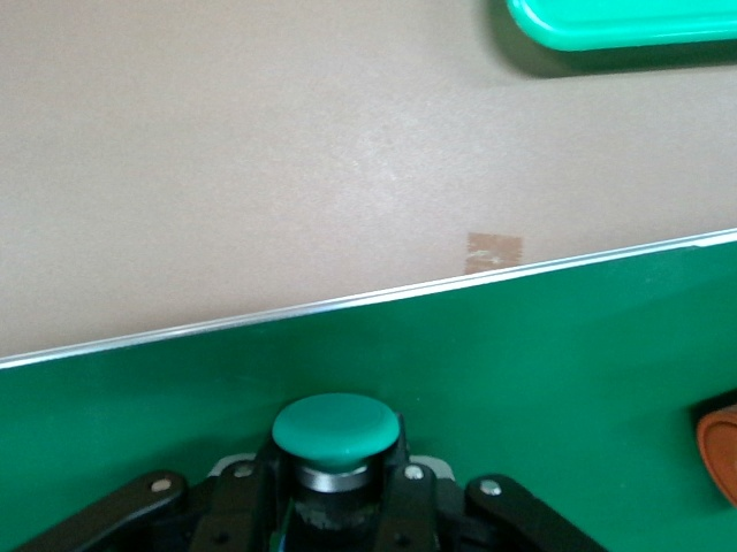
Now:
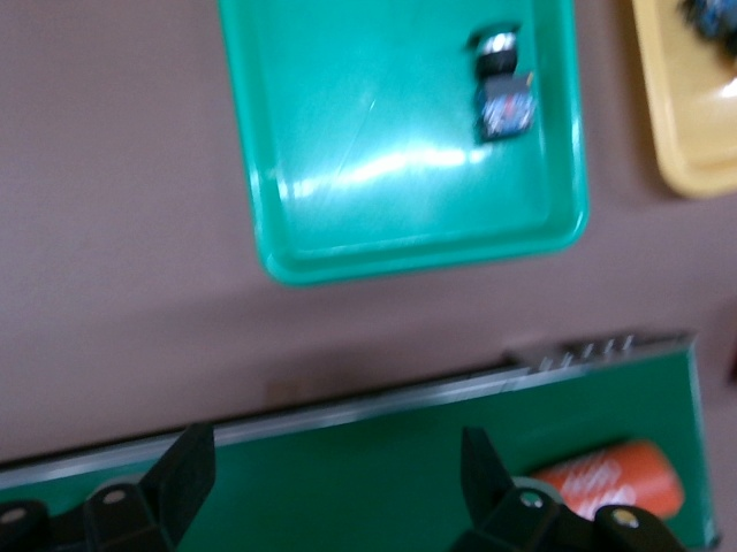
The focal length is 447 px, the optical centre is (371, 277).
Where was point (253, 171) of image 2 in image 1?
out of view
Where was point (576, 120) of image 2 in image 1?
out of view
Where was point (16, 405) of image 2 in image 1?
[33, 258]
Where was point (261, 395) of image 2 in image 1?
[463, 254]
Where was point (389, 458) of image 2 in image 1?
out of view
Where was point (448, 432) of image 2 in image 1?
out of view
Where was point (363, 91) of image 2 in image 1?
out of view
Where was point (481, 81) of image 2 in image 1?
out of view
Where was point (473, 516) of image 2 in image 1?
on the gripper
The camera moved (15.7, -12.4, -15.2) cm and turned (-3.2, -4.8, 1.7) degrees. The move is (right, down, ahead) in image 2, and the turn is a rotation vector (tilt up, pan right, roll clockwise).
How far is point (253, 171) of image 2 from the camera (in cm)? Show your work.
In image 1: out of view, so can't triangulate
Depth by eye: about 32.7 cm
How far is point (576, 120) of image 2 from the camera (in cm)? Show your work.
In image 1: out of view, so can't triangulate
Depth by eye: about 32.7 cm
